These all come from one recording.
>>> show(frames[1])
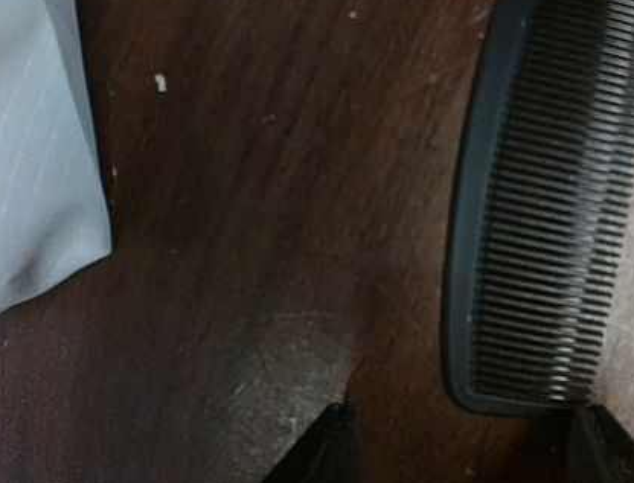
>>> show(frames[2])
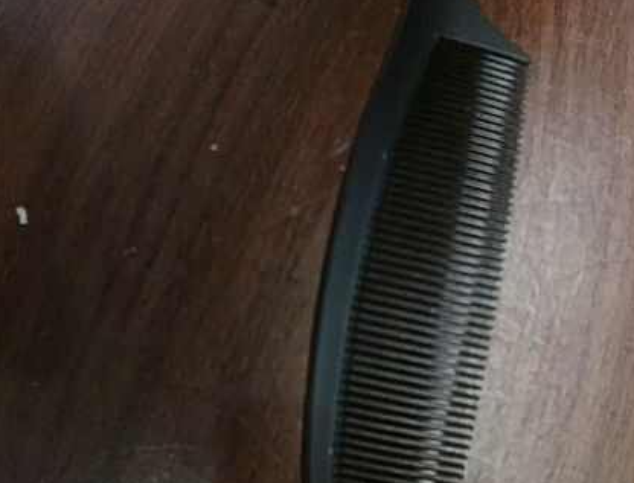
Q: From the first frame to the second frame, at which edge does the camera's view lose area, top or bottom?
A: bottom
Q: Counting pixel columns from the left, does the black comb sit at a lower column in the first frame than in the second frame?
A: no
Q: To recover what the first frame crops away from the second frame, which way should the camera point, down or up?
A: up
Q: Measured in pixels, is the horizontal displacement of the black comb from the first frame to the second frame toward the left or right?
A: left
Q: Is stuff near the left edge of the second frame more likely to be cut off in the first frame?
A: no
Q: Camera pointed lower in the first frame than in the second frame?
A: yes
